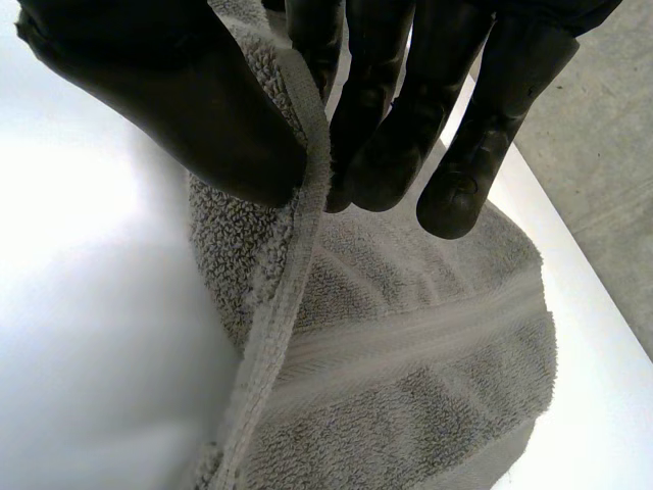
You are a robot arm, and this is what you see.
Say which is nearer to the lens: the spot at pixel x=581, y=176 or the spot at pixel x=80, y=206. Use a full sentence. Comparing the spot at pixel x=581, y=176 and the spot at pixel x=80, y=206, the smaller distance from the camera belongs to the spot at pixel x=80, y=206.
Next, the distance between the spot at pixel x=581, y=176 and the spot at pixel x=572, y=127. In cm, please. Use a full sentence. The distance from the spot at pixel x=581, y=176 to the spot at pixel x=572, y=127 is 7.9 cm.
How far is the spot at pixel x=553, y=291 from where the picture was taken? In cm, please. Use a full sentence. From the lens, the spot at pixel x=553, y=291 is about 46.3 cm away.
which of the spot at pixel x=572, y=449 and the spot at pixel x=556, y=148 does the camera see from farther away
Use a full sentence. Of the spot at pixel x=572, y=449 and the spot at pixel x=556, y=148, the camera is farther from the spot at pixel x=556, y=148.
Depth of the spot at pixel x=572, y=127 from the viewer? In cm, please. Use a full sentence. The z-distance from the camera to the spot at pixel x=572, y=127 is 61.4 cm.
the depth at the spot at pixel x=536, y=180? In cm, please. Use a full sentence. The camera is separated from the spot at pixel x=536, y=180 by 64.4 cm.
